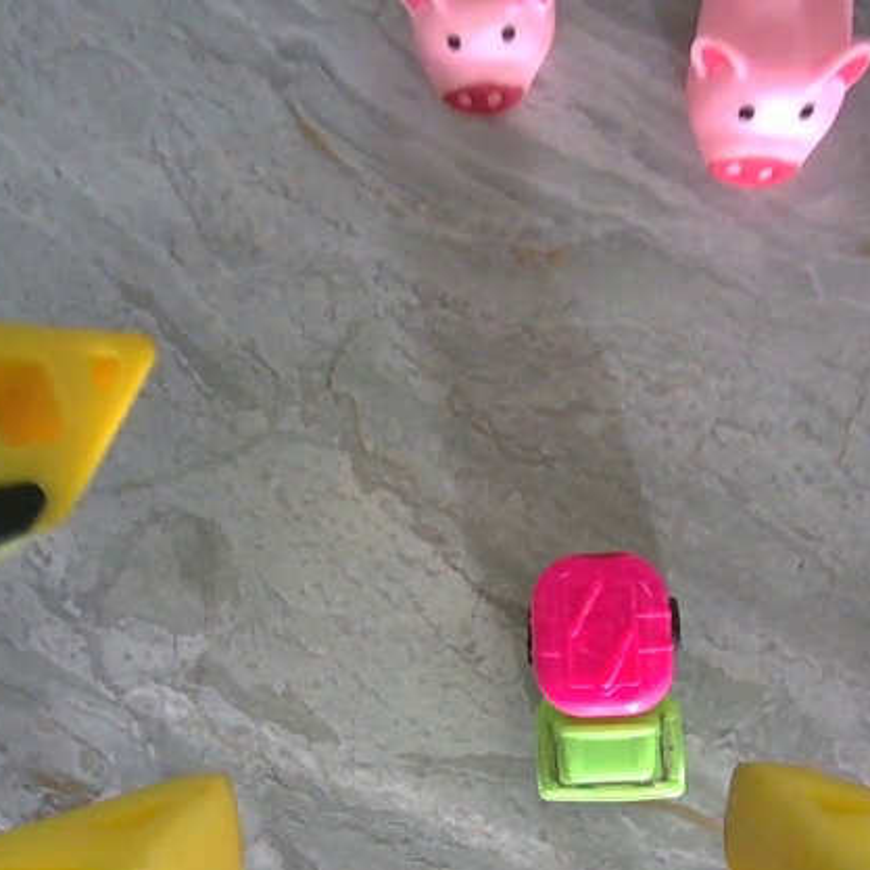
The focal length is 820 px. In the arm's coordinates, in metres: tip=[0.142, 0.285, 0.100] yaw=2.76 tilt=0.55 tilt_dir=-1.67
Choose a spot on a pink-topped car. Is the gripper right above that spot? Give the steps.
Pink-topped car: pixel (603, 689)
Going straight down, the gripper lands at: (537, 715)
Gap right in the picture ≈ 0.013 m
Gap up in the picture ≈ 0.006 m
Picture right, in the arm's axes = (cos(yaw), sin(yaw)) = (cos(2.76), sin(2.76)) = (-0.928, 0.372)
Picture up, in the arm's axes = (-sin(yaw), cos(yaw)) = (-0.372, -0.928)
Move = gap right * picture right + gap up * picture up = 0.013 * (-0.928, 0.372) + 0.006 * (-0.372, -0.928) = (-0.014, -0.001) m
New position = tip + move = (0.142, 0.285) + (-0.014, -0.001) = (0.128, 0.284) m
Length of the move = sqrt((-0.014)^2 + (-0.001)^2) = 0.014 m
Lined up (within 0.02 m)? 0.014 < 0.02, so yes
